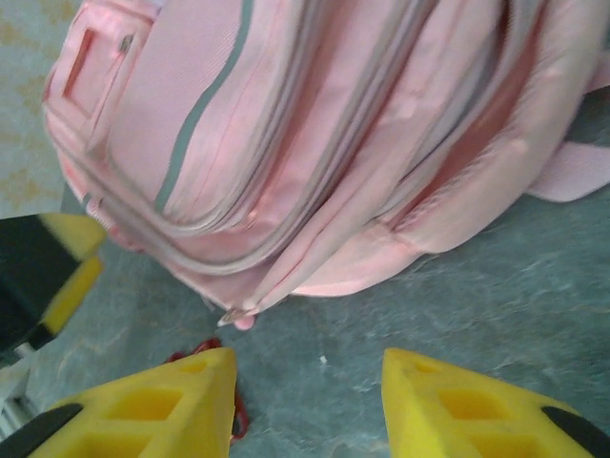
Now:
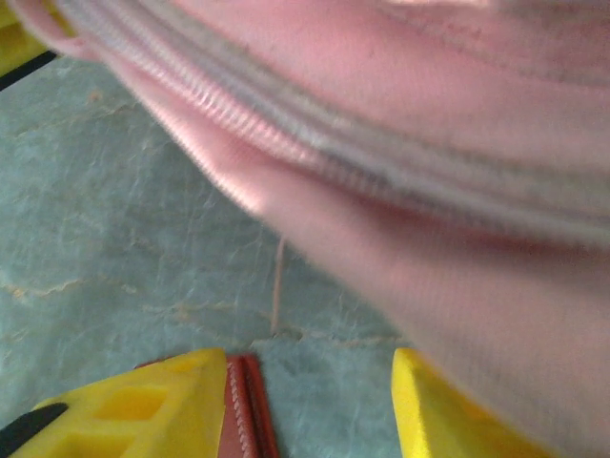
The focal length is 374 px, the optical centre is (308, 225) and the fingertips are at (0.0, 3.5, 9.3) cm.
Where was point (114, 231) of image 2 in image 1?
[140, 292]
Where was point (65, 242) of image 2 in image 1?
[116, 308]
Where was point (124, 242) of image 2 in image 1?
[146, 297]
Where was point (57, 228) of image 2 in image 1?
[110, 301]
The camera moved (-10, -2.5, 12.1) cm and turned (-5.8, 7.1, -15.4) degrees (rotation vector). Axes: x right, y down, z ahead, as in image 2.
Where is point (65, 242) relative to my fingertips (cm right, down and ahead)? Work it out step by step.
Same point in image 1: (116, 308)
Lens distortion: small
With the camera's turn undone = (116, 308) rotated by (5.8, -7.1, 15.4) degrees = (45, 211)
Shift in y = 211 - 242 = -31 px
Pixels from centre = 211 - 225 = -14 px
Depth = (focal length * move down - pixels from centre * move ahead) / shift = (374 * (-2.5) - (-14) * 12.1) / (-31) = (-935 - (-169.4)) / (-31) = -765.6 / (-31) = 24.7 cm
Right of the camera ≈ -16.3 cm
Down from the camera ≈ 1.1 cm
Offset = (right, down, depth) - fingertips = (-16.3, 1.1, 24.7) - (0.0, 3.5, 9.3) = (-16.3, -2.4, 15.4) cm
Between the fingers? no
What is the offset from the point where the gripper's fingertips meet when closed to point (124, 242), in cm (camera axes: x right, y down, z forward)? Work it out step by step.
Same point in image 1: (146, 297)
Lens distortion: small
With the camera's turn undone = (146, 297) rotated by (5.8, -7.1, 15.4) degrees = (80, 208)
Shift in x = 80 - 124 = -44 px
Pixels from centre = 80 - 308 = -228 px
Depth = (focal length * move right - pixels from centre * move ahead) / shift = (374 * (-10) - (-228) * 12.1) / (-44) = (-3740 - (-2758.8)) / (-44) = -981.2 / (-44) = 22.3 cm
Right of the camera = (x - centre x) * depth / focal length = (124 - 308) * 22.3 / 374 = -11.0 cm
Down from the camera = (y - centre y) * depth / focal length = (242 - 225) * 22.3 / 374 = 1.0 cm
Offset = (right, down, depth) - fingertips = (-11.0, 1.0, 22.3) - (0.0, 3.5, 9.3) = (-11.0, -2.5, 13.0) cm
Between the fingers? no
